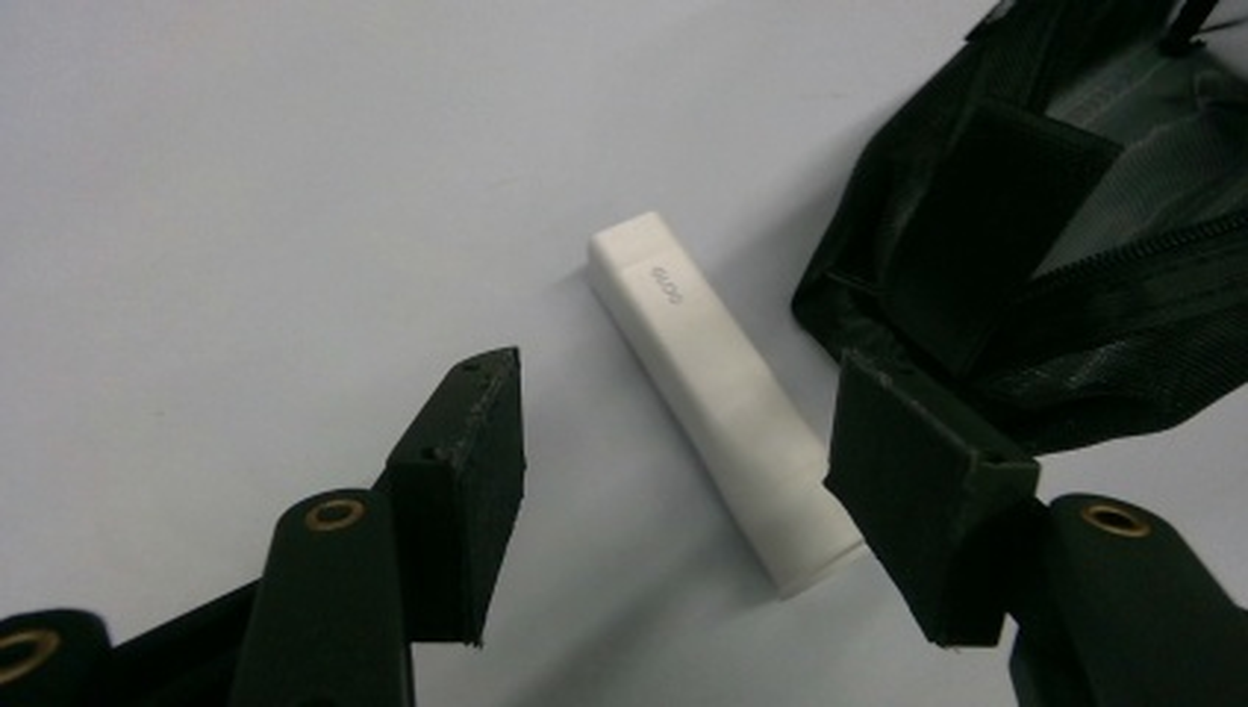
How long is the white block from one end to the other?
Answer: Approximately 8.9 centimetres.
What's the minimum gripper opening that fits around the white block?
Answer: Approximately 2.3 centimetres.
The white block and the black pouch: which is further from the camera?
Answer: The white block.
